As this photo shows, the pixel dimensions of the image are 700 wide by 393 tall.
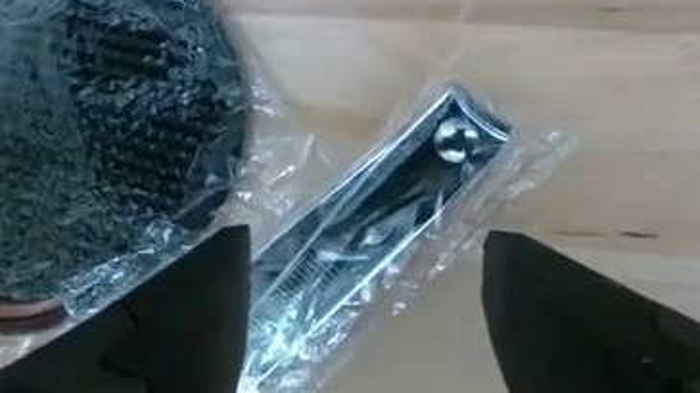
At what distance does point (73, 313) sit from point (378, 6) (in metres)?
0.096

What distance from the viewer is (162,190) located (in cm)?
13.1

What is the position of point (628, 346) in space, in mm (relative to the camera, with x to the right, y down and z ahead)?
(29, 16, 69)

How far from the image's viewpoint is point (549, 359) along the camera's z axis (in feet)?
0.281

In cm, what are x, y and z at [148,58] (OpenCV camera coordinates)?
(-4.3, -2.9, 12.7)

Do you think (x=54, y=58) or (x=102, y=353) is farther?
(x=54, y=58)

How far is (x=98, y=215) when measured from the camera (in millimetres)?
132

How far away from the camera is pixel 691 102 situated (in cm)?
12.8

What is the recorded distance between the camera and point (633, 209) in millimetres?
132

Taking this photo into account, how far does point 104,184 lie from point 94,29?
0.033 metres

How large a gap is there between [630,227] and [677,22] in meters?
0.042

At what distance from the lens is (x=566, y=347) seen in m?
0.082

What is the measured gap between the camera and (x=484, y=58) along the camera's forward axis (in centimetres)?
13.0

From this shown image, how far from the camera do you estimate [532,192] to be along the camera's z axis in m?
0.133

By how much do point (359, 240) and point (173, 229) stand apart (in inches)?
1.58

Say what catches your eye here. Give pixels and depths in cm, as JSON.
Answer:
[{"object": "black round disc", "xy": [48, 140], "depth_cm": 13.0}, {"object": "silvery nail clipper", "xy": [376, 221], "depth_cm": 13.4}]

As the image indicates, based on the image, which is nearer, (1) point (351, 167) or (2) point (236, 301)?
(2) point (236, 301)

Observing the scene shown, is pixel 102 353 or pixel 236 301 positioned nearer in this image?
pixel 102 353
